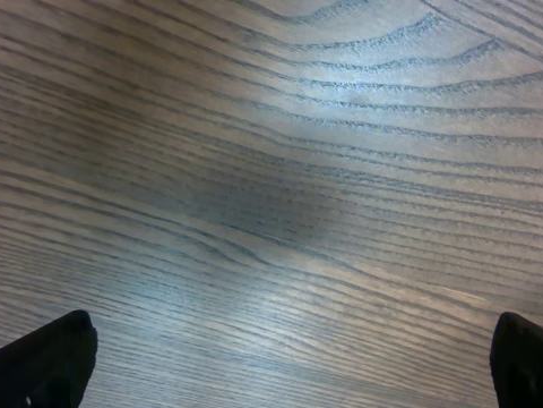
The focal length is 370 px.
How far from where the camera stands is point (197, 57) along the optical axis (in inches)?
6.11

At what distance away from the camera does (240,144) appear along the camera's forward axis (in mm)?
168

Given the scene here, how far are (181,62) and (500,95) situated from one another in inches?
5.70

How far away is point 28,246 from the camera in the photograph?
0.179 meters

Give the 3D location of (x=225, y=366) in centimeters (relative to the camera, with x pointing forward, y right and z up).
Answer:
(21.0, -2.6, -9.3)

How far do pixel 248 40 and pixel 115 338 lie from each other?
16.6cm

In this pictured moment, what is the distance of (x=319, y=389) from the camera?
21.9 centimetres

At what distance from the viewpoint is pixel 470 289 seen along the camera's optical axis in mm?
201

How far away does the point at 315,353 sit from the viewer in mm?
210

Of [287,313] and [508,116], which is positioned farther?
[287,313]

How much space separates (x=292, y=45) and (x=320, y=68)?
0.050 ft

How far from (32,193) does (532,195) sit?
0.803 feet

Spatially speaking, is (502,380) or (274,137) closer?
(502,380)

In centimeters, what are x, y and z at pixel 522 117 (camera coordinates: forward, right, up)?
(17.0, 11.9, 4.1)

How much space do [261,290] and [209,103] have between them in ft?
0.320

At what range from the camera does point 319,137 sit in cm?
16.9

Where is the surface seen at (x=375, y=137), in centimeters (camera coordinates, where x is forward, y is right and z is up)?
(17.0, 4.8, 3.1)

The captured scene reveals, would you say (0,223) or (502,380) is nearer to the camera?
(502,380)

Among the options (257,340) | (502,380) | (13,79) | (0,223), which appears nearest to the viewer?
(502,380)

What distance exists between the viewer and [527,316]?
0.209 metres

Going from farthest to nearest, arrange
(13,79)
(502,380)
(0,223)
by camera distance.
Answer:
(0,223) → (13,79) → (502,380)

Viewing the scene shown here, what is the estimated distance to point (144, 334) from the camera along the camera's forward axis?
0.655 ft

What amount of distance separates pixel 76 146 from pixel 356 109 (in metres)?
0.127
